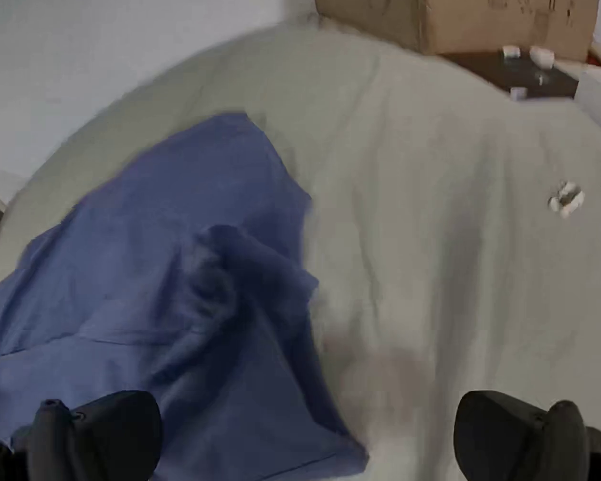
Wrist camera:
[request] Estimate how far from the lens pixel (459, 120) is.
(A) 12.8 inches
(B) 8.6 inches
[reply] (B)
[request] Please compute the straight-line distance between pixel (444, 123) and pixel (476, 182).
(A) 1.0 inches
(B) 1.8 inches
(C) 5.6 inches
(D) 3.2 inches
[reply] (D)
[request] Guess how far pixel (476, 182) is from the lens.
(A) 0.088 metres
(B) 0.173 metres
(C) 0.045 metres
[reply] (B)
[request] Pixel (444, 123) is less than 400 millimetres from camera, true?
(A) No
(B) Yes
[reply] (B)
